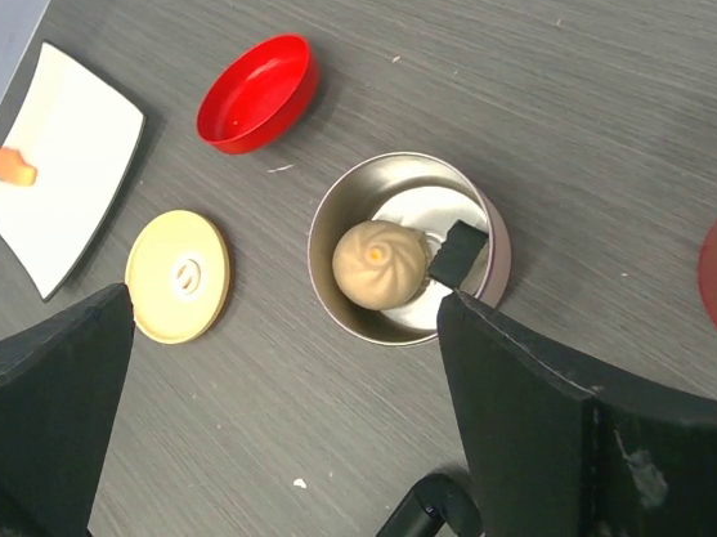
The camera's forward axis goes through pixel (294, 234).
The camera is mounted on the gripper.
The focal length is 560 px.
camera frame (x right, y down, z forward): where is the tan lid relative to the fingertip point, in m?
(-0.098, 0.007, 0.337)
